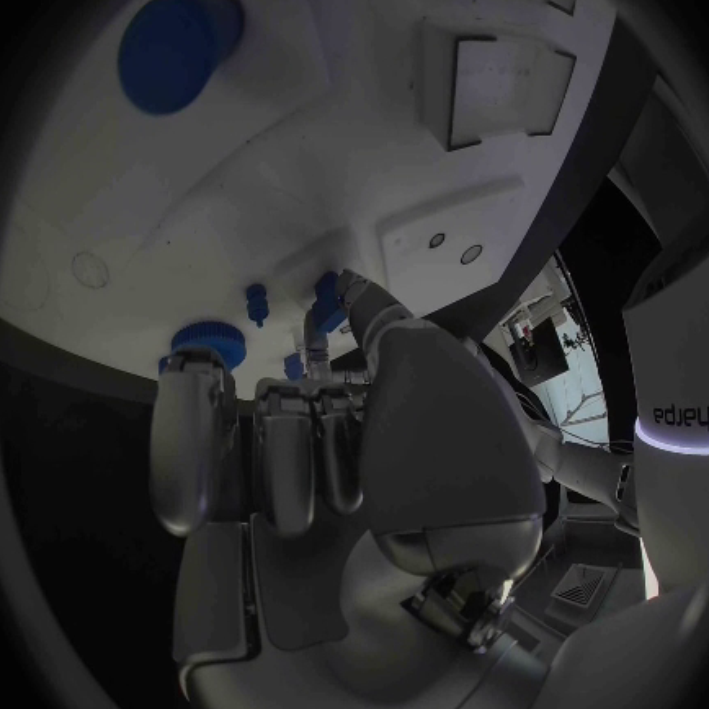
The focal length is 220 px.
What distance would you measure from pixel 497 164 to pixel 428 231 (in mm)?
61

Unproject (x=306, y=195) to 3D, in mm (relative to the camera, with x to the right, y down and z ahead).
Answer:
(-24, -63, 96)

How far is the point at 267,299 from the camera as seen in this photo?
148 mm

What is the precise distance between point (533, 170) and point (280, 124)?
0.564ft

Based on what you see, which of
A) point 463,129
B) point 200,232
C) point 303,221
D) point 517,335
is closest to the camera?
point 463,129

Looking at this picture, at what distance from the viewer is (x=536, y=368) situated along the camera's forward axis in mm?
1348

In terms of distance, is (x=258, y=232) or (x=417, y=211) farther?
(x=417, y=211)

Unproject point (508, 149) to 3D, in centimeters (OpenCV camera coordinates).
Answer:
(9.6, -10.5, 9.4)

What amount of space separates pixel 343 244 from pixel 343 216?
0.015 m

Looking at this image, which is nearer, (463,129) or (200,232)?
(463,129)

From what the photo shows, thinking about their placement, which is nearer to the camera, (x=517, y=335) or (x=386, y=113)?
(x=386, y=113)

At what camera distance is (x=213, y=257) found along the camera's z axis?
0.101 metres

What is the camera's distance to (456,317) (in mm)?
328

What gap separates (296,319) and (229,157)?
12.2cm

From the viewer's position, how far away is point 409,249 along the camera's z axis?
144mm

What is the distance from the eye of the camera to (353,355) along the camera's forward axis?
30.9 cm

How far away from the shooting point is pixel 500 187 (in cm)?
11.4

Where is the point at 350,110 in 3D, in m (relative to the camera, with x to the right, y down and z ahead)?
(-0.002, -0.080, 0.069)

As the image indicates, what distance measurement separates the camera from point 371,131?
0.078 metres

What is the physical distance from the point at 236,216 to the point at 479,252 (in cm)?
18.9

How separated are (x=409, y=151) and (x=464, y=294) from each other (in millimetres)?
196

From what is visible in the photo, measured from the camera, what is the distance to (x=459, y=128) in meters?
0.065

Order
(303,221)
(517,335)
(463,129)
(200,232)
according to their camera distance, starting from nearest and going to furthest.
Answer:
(463,129)
(200,232)
(303,221)
(517,335)
